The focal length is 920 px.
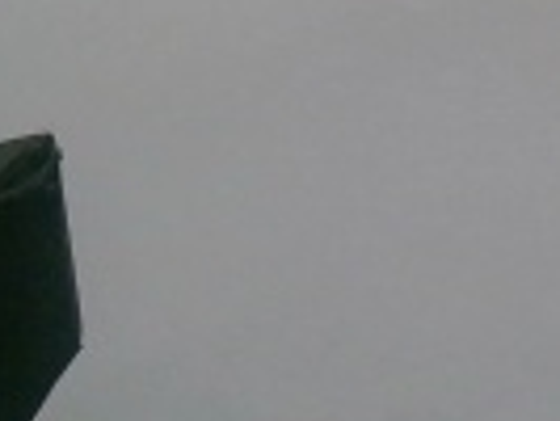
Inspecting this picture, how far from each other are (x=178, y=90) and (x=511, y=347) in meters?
0.144

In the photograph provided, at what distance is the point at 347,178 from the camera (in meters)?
0.258

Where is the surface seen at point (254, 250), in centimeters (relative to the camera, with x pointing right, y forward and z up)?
(-0.5, 23.4, -1.0)

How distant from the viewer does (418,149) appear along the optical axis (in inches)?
10.59

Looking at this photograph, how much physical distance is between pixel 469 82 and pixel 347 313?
11.9 centimetres

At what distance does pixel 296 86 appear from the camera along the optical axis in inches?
11.77

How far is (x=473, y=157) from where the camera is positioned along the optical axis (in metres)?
0.264

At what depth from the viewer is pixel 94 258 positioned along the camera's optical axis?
233mm

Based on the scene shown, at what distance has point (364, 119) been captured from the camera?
282 mm

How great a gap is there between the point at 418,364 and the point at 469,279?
0.031 m

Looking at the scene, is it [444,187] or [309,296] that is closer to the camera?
[309,296]

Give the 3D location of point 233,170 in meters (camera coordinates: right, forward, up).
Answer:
(-0.012, 0.262, 0.011)

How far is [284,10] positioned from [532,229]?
0.151 m

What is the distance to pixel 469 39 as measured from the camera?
0.327m

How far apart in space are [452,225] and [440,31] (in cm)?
11.6

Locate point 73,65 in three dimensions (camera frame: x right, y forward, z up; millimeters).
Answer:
(-66, 312, 48)

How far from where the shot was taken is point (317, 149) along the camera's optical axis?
0.886ft

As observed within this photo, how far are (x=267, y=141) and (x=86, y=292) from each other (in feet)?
0.247

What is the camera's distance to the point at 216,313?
8.51 inches
